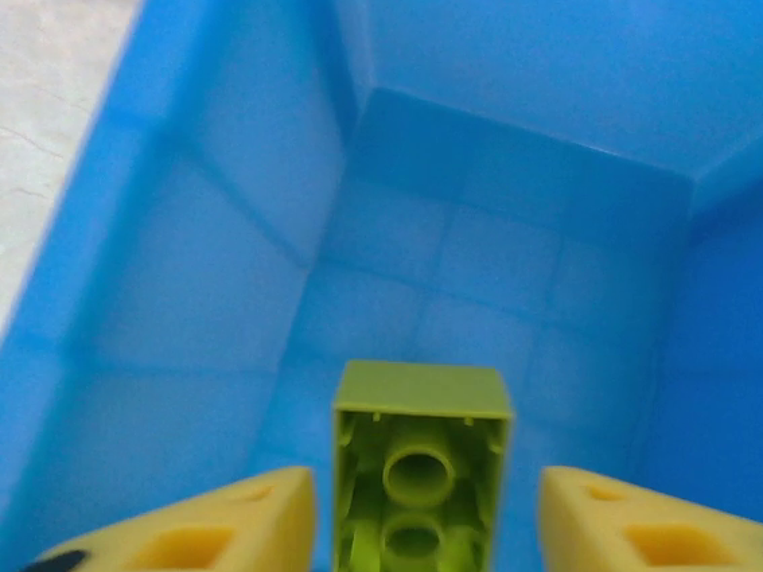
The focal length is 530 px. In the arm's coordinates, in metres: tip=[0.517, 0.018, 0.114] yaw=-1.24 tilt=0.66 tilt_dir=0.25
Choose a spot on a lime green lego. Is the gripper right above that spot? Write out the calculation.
Lime green lego: pixel (420, 489)
Where the gripper would land: (424, 487)
Error right in the picture ≈ -0.001 m
Error up in the picture ≈ 0.000 m
Picture right, in the arm's axes = (cos(yaw), sin(yaw)) = (cos(-1.24), sin(-1.24)) = (0.325, -0.946)
Picture up, in the arm's axes = (-sin(yaw), cos(yaw)) = (0.946, 0.325)
Move = error right * picture right + error up * picture up = -0.001 * (0.325, -0.946) + 0.000 * (0.946, 0.325) = (0.000, 0.001) m
New position = tip + move = (0.517, 0.018) + (0.000, 0.001) = (0.517, 0.019) m
Length of the move = sqrt(0.000^2 + 0.001^2) = 0.001 m
Lined up (within 0.02 m)? 0.001 < 0.02, so yes
